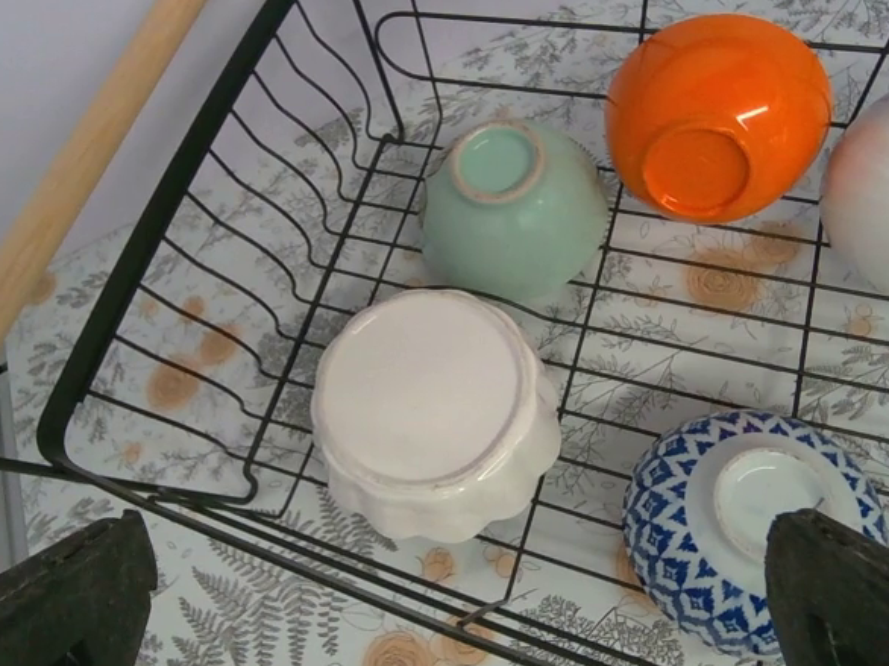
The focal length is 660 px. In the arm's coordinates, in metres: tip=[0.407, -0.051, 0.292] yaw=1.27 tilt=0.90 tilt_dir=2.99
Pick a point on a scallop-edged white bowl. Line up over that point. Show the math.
Scallop-edged white bowl: at (433, 404)
Going straight down, the gripper lands at: (560, 607)
Error right in the image: about -0.053 m
Error up in the image: about 0.093 m
Image right, in the arm's axes = (cos(yaw), sin(yaw)) = (cos(1.27), sin(1.27)) = (0.296, 0.955)
Image up, in the arm's axes = (-sin(yaw), cos(yaw)) = (-0.955, 0.296)
Move = error right * image right + error up * image up = -0.053 * (0.296, 0.955) + 0.093 * (-0.955, 0.296) = (-0.105, -0.023) m
Goal = tip + move = (0.407, -0.051) + (-0.105, -0.023) = (0.302, -0.074) m
Length of the move = sqrt((-0.105)^2 + (-0.023)^2) = 0.107 m
Lined up before moving (within 0.02 m)? 0.107 >= 0.02, so no
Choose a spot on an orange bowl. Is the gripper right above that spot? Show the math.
Orange bowl: at (719, 108)
Going straight down, the gripper lands at: (560, 607)
Error right in the image: about 0.101 m
Error up in the image: about 0.219 m
Image right, in the arm's axes = (cos(yaw), sin(yaw)) = (cos(1.27), sin(1.27)) = (0.296, 0.955)
Image up, in the arm's axes = (-sin(yaw), cos(yaw)) = (-0.955, 0.296)
Move = error right * image right + error up * image up = 0.101 * (0.296, 0.955) + 0.219 * (-0.955, 0.296) = (-0.179, 0.161) m
Goal = tip + move = (0.407, -0.051) + (-0.179, 0.161) = (0.228, 0.110) m
Length of the move = sqrt((-0.179)^2 + 0.161^2) = 0.241 m
Lined up (within 0.02 m)? 0.241 >= 0.02, so no
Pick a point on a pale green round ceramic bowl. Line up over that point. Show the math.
Pale green round ceramic bowl: at (513, 213)
Going straight down, the gripper lands at: (560, 607)
Error right in the image: about -0.006 m
Error up in the image: about 0.195 m
Image right, in the arm's axes = (cos(yaw), sin(yaw)) = (cos(1.27), sin(1.27)) = (0.296, 0.955)
Image up, in the arm's axes = (-sin(yaw), cos(yaw)) = (-0.955, 0.296)
Move = error right * image right + error up * image up = -0.006 * (0.296, 0.955) + 0.195 * (-0.955, 0.296) = (-0.188, 0.052) m
Goal = tip + move = (0.407, -0.051) + (-0.188, 0.052) = (0.219, 0.001) m
Length of the move = sqrt((-0.188)^2 + 0.052^2) = 0.195 m
Lined up before moving (within 0.02 m)? 0.195 >= 0.02, so no
